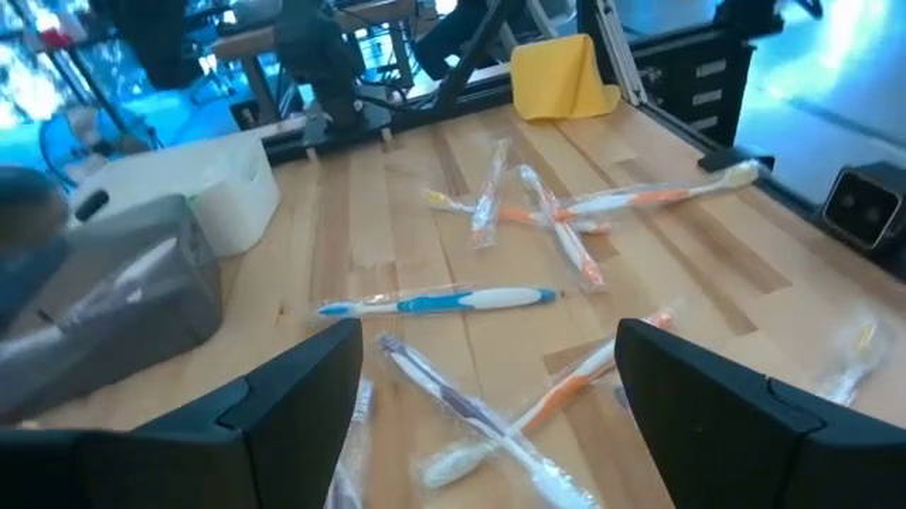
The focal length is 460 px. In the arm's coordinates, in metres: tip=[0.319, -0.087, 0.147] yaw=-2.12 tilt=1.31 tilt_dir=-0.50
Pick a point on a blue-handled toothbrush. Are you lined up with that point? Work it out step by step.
Blue-handled toothbrush: pixel (439, 300)
Going straight down, the gripper lands: below the picture
Error right in the picture ≈ -0.054 m
Error up in the picture ≈ 0.191 m
Picture right, in the arm's axes = (cos(yaw), sin(yaw)) = (cos(-2.12), sin(-2.12)) = (-0.522, -0.853)
Picture up, in the arm's axes = (-sin(yaw), cos(yaw)) = (0.853, -0.522)
Move = error right * picture right + error up * picture up = -0.054 * (-0.522, -0.853) + 0.191 * (0.853, -0.522) = (0.191, -0.054) m
New position = tip + move = (0.319, -0.087) + (0.191, -0.054) = (0.510, -0.141) m
Distance to move = sqrt(0.191^2 + (-0.054)^2) = 0.198 m
Lined up (within 0.02 m)? 0.198 >= 0.02, so no
